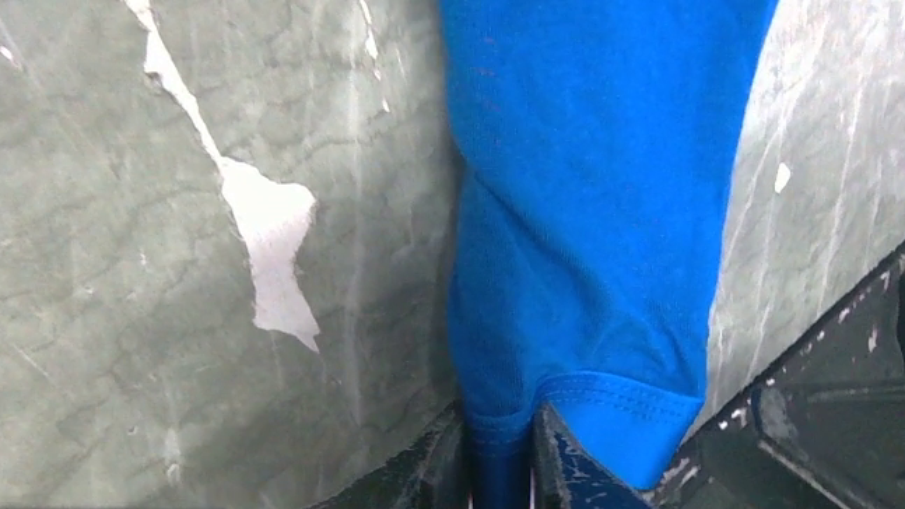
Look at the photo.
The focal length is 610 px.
Q: How far do the fingertips need to slide left or right to match up with the blue cloth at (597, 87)?
A: 23 millimeters right
Q: Would the blue cloth remain out ahead of the end effector after it moves 30 millimeters forward? Reply YES or NO.
A: YES
